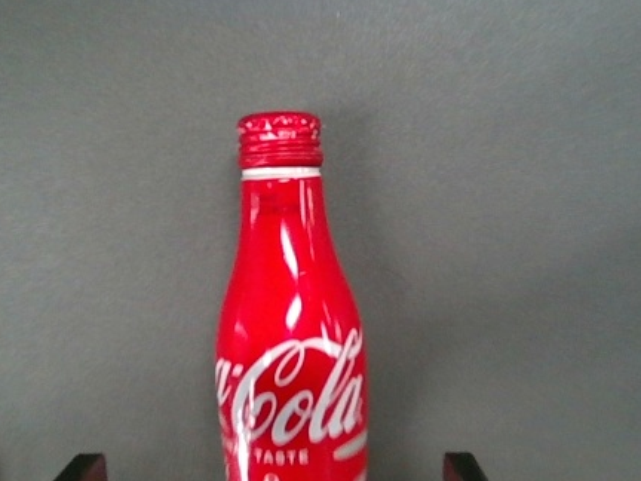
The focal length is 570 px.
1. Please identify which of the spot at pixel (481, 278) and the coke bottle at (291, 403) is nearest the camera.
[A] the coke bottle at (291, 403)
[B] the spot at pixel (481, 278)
[A]
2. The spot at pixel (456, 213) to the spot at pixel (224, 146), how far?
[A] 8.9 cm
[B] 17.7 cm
[A]
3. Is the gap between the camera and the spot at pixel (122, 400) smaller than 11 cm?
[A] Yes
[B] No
[B]
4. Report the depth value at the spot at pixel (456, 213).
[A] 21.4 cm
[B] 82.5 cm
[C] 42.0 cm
[A]
